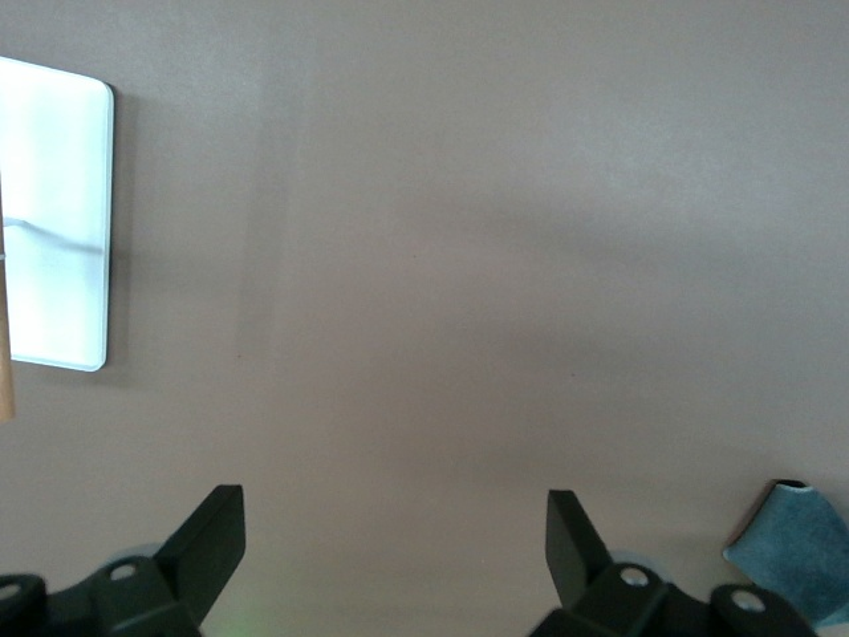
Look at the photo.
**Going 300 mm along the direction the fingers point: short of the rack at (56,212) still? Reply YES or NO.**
NO

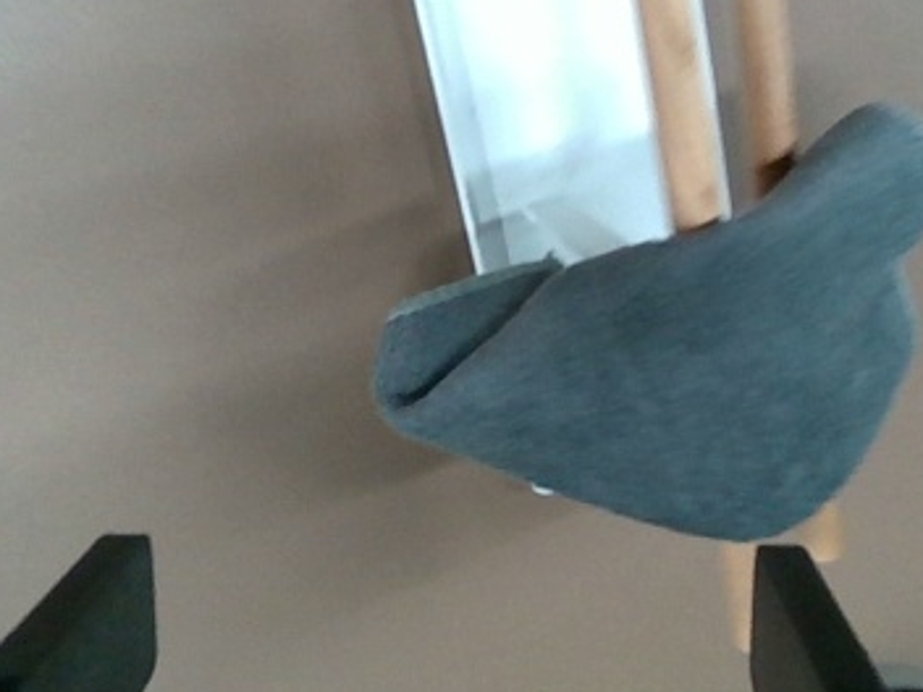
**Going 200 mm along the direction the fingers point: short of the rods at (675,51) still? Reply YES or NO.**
NO

